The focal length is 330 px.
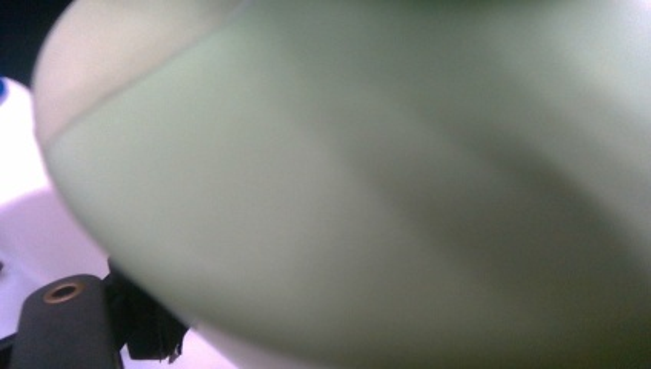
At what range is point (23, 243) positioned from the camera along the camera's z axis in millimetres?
308

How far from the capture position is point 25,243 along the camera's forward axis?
30.7 centimetres
